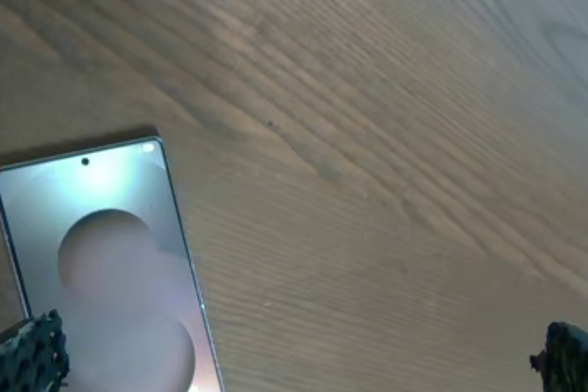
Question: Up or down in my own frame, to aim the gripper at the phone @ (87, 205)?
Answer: down

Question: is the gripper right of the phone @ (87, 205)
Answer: yes

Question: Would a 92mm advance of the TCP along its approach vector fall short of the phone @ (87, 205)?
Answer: yes

